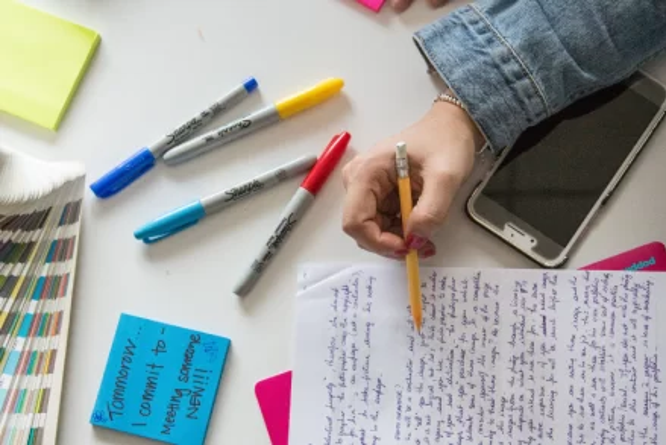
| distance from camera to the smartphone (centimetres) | 71.3 |
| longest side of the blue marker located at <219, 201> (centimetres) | 13.9 |
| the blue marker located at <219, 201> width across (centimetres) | 1.2 |
